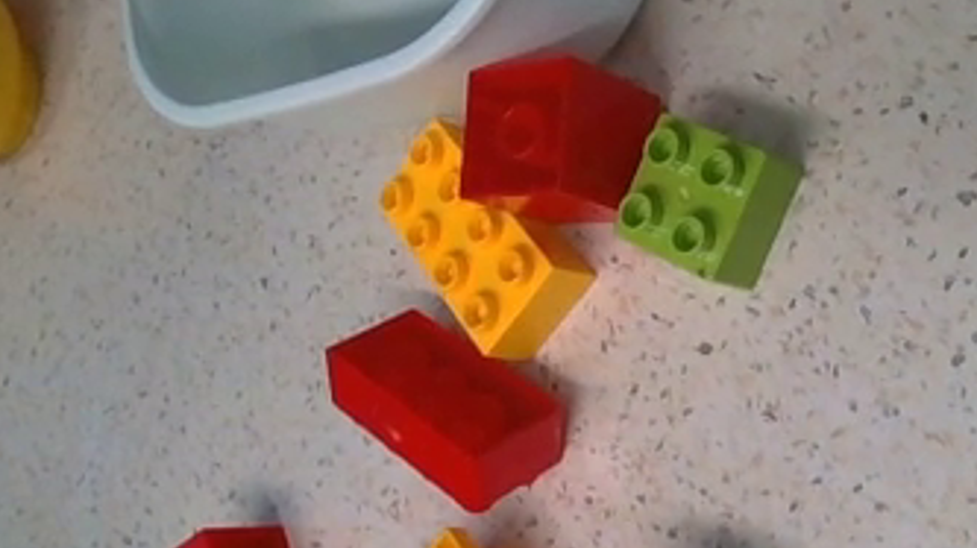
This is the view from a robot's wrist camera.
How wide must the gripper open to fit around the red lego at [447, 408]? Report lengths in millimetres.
approx. 36 millimetres
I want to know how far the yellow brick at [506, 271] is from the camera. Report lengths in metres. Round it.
approx. 0.30 metres
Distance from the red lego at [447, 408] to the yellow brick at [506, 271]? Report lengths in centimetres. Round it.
approx. 4 centimetres
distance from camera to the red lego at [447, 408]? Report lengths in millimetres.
approx. 299 millimetres
